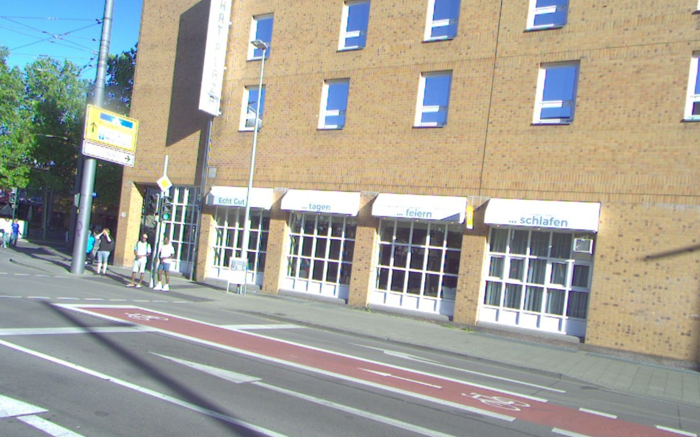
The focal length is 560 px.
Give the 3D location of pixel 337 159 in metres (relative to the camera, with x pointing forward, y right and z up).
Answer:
(20.37, -0.46, 2.00)

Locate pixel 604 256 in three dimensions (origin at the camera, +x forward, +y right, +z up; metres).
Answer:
(15.44, 6.97, -1.01)

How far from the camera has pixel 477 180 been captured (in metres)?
17.6

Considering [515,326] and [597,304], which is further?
[515,326]

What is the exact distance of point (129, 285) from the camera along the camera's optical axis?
1937 cm

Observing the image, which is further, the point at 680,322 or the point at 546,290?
the point at 546,290

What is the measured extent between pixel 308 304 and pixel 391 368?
9.98 m

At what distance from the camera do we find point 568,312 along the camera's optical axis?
52.6ft

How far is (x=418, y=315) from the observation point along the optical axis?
18068mm

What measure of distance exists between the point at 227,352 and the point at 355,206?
11008 mm

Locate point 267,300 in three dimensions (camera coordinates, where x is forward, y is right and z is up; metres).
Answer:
(18.90, -2.82, -2.70)

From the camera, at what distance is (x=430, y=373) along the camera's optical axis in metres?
9.78

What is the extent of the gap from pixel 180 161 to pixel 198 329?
1487cm

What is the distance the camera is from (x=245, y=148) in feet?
74.5

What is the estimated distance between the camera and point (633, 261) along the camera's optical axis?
15109 millimetres

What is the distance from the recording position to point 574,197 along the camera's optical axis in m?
16.1

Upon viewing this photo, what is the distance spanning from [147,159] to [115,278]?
672cm

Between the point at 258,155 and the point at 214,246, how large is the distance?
410 cm

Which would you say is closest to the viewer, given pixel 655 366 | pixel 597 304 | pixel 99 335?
pixel 99 335

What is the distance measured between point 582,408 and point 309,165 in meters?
14.4

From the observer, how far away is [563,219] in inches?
620

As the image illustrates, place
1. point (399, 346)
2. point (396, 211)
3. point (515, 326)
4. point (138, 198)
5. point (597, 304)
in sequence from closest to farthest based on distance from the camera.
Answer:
point (399, 346) → point (597, 304) → point (515, 326) → point (396, 211) → point (138, 198)

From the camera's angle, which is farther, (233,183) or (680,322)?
(233,183)
